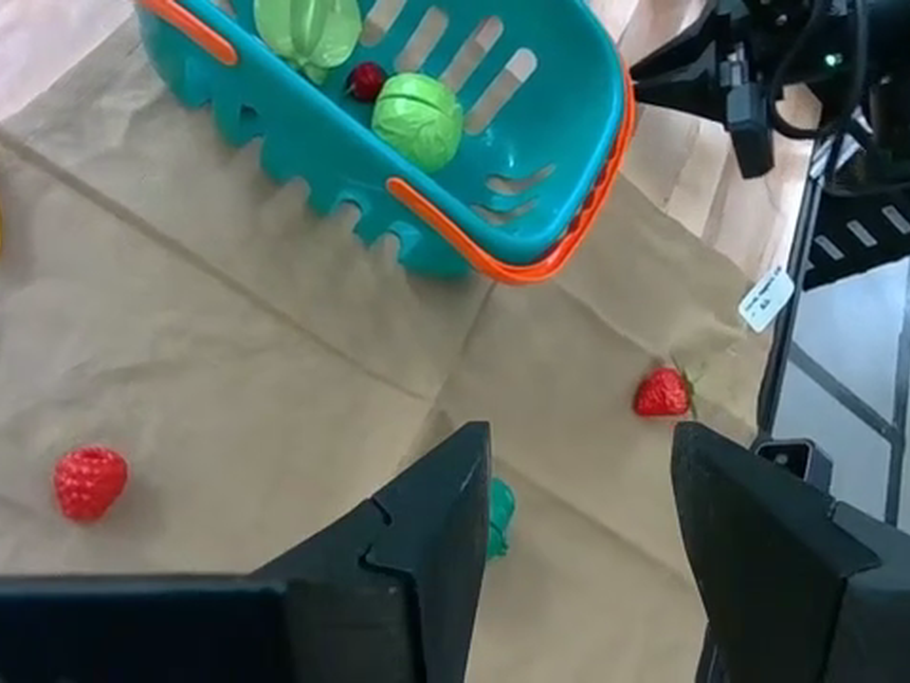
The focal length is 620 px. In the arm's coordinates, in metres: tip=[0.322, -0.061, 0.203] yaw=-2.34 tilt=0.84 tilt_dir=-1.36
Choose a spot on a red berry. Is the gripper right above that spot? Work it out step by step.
Red berry: at (366, 78)
Going straight down, the gripper lands at: (318, 512)
Offset right in the picture ≈ -0.003 m
Offset up in the picture ≈ 0.232 m
Picture right, in the arm's axes = (cos(yaw), sin(yaw)) = (cos(-2.34), sin(-2.34)) = (-0.696, -0.718)
Picture up, in the arm's axes = (-sin(yaw), cos(yaw)) = (0.718, -0.696)
Move = offset right * picture right + offset up * picture up = -0.003 * (-0.696, -0.718) + 0.232 * (0.718, -0.696) = (0.169, -0.159) m
New position = tip + move = (0.322, -0.061) + (0.169, -0.159) = (0.491, -0.220) m
Distance to move = sqrt(0.169^2 + (-0.159)^2) = 0.232 m
Lined up (within 0.02 m)? 0.232 >= 0.02, so no
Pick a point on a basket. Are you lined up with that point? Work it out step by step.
Basket: at (501, 234)
Going straight down, the gripper lands at: (318, 512)
Offset right in the picture ≈ 0.041 m
Offset up in the picture ≈ 0.111 m
Picture right, in the arm's axes = (cos(yaw), sin(yaw)) = (cos(-2.34), sin(-2.34)) = (-0.696, -0.718)
Picture up, in the arm's axes = (-sin(yaw), cos(yaw)) = (0.718, -0.696)
Move = offset right * picture right + offset up * picture up = 0.041 * (-0.696, -0.718) + 0.111 * (0.718, -0.696) = (0.051, -0.107) m
New position = tip + move = (0.322, -0.061) + (0.051, -0.107) = (0.373, -0.168) m
Distance to move = sqrt(0.051^2 + (-0.107)^2) = 0.119 m
Lined up (within 0.02 m)? 0.119 >= 0.02, so no
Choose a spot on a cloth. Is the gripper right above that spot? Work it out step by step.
Cloth: at (184, 329)
Going straight down, the gripper lands at: (318, 512)
Offset right in the picture ≈ -0.067 m
Offset up in the picture ≈ 0.077 m
Picture right, in the arm's axes = (cos(yaw), sin(yaw)) = (cos(-2.34), sin(-2.34)) = (-0.696, -0.718)
Picture up, in the arm's axes = (-sin(yaw), cos(yaw)) = (0.718, -0.696)
Move = offset right * picture right + offset up * picture up = -0.067 * (-0.696, -0.718) + 0.077 * (0.718, -0.696) = (0.102, -0.005) m
New position = tip + move = (0.322, -0.061) + (0.102, -0.005) = (0.424, -0.066) m
Distance to move = sqrt(0.102^2 + (-0.005)^2) = 0.102 m
Lined up (within 0.02 m)? 0.102 >= 0.02, so no
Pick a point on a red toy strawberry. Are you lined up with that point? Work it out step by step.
Red toy strawberry: at (91, 467)
Going straight down, the gripper lands at: (318, 512)
Offset right in the picture ≈ -0.089 m
Offset up in the picture ≈ 0.013 m
Picture right, in the arm's axes = (cos(yaw), sin(yaw)) = (cos(-2.34), sin(-2.34)) = (-0.696, -0.718)
Picture up, in the arm's axes = (-sin(yaw), cos(yaw)) = (0.718, -0.696)
Move = offset right * picture right + offset up * picture up = -0.089 * (-0.696, -0.718) + 0.013 * (0.718, -0.696) = (0.071, 0.055) m
New position = tip + move = (0.322, -0.061) + (0.071, 0.055) = (0.393, -0.006) m
Distance to move = sqrt(0.071^2 + 0.055^2) = 0.090 m
Lined up (within 0.02 m)? 0.090 >= 0.02, so no
